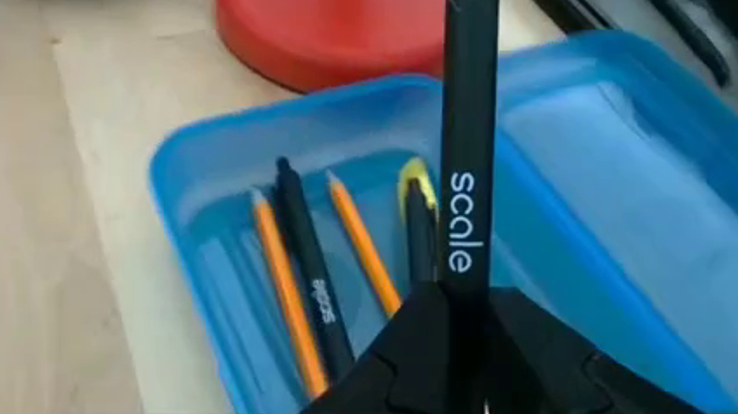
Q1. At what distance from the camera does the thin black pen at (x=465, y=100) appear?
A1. Around 9.3 centimeters.

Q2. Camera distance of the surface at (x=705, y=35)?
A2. Around 203.8 centimeters.

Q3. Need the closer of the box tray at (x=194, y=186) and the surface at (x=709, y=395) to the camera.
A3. The surface at (x=709, y=395).

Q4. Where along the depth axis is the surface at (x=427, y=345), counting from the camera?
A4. Around 7.6 centimeters.

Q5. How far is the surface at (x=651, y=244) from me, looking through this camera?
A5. Around 26.9 centimeters.

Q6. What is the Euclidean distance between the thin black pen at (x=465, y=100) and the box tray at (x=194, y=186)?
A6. Around 17.1 centimeters.

